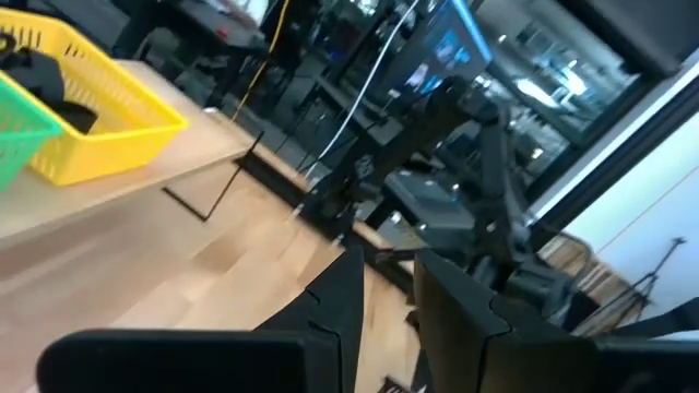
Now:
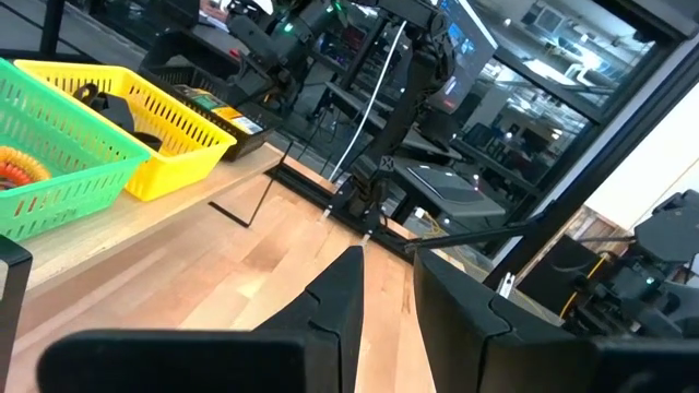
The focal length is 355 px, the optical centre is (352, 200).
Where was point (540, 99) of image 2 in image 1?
[524, 118]
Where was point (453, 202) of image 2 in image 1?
[431, 212]
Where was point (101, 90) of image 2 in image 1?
[25, 43]
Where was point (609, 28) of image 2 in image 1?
[597, 57]
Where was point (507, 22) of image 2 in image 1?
[501, 38]
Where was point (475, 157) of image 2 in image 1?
[457, 168]
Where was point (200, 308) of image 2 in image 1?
[132, 311]
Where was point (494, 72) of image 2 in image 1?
[484, 86]
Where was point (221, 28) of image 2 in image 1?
[212, 5]
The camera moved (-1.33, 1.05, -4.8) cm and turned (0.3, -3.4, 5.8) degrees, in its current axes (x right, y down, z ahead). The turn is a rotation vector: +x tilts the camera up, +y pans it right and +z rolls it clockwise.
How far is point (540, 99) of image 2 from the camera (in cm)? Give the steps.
Same point in image 1: (524, 118)
Lens distortion: small
With the camera's turn undone = (524, 118) rotated by (-0.3, 3.4, -5.8) degrees = (541, 99)
Parallax in x = 541 − 540 = 1 px, too small to triangulate
Depth by eye ≈ 322.4 cm
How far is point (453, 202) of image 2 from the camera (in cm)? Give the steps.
Same point in image 1: (431, 212)
Lens distortion: small
With the camera's turn undone = (431, 212) rotated by (-0.3, 3.4, -5.8) degrees = (454, 205)
Parallax in y = 205 − 202 = 3 px, too small to triangulate
Depth by eye ≈ 124.9 cm
